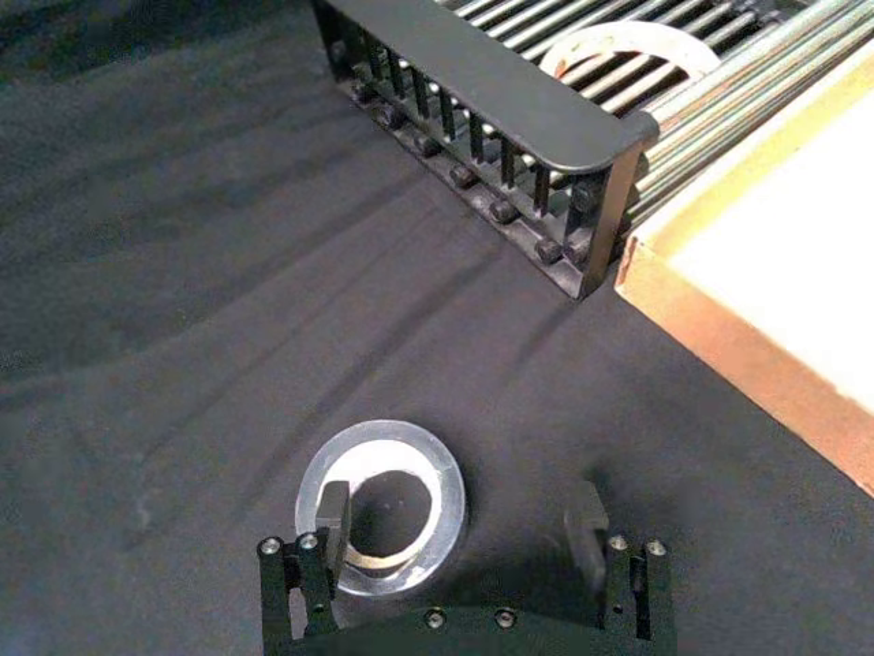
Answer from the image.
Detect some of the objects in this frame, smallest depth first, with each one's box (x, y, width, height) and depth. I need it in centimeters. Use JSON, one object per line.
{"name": "black metal rack", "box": [313, 0, 345, 298], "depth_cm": 16.7}
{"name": "white ring", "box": [295, 420, 171, 176], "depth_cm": 19.4}
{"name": "cardboard box", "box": [617, 42, 257, 454], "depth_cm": 23.3}
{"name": "white ring", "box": [539, 20, 182, 59], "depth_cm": 28.3}

